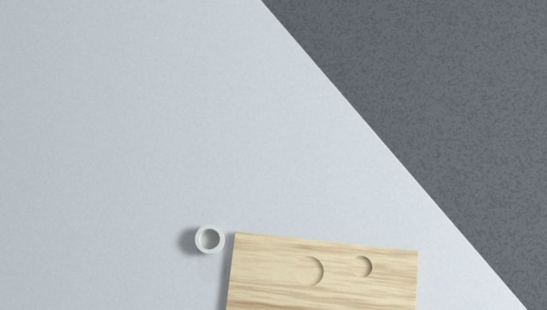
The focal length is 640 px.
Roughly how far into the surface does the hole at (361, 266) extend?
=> 4 mm.
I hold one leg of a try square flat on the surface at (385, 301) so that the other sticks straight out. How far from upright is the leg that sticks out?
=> 0 degrees.
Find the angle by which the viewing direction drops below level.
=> 75 degrees.
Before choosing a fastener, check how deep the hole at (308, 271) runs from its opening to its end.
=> 3 mm.
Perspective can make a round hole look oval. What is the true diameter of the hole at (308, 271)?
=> 34 mm.
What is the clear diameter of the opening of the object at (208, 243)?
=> 24 mm.
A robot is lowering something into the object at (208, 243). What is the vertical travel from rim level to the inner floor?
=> 14 mm.
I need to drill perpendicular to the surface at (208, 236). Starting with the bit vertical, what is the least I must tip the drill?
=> 0 degrees.
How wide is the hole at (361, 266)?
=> 24 mm.
